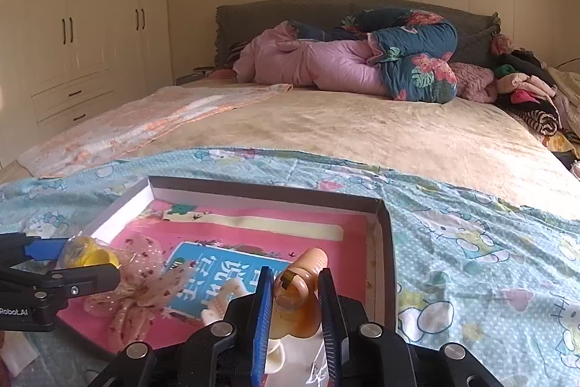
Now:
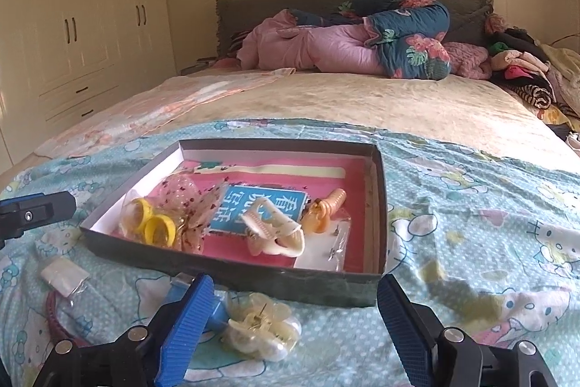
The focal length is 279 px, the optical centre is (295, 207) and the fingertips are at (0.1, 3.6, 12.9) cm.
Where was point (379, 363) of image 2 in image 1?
out of view
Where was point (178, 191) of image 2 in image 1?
[139, 256]
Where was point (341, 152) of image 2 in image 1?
[339, 207]
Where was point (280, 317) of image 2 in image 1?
out of view
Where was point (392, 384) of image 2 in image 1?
out of view
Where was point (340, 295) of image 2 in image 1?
out of view
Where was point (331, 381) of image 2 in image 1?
out of view
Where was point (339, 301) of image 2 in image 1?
out of view
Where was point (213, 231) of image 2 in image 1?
[174, 314]
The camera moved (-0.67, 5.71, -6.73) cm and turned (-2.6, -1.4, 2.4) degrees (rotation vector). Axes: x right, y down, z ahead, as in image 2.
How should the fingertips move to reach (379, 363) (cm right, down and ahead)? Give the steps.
Same point in image 1: out of view, so can't triangulate
Depth ≈ 14.7 cm
Right of the camera ≈ 5.2 cm
Down from the camera ≈ 9.6 cm
From the fingertips = (right, down, depth) - fingertips = (5.2, 9.6, 14.7) - (0.1, 3.6, 12.9) = (5.1, 6.0, 1.8) cm
Between the fingers? no
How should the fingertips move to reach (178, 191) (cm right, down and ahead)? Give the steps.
Same point in image 1: (139, 256)
Lens distortion: too large to triangulate
Depth ≈ 27.2 cm
Right of the camera ≈ -12.2 cm
Down from the camera ≈ -1.7 cm
From the fingertips = (right, down, depth) - fingertips = (-12.2, -1.7, 27.2) - (0.1, 3.6, 12.9) = (-12.3, -5.3, 14.3) cm
Between the fingers? no
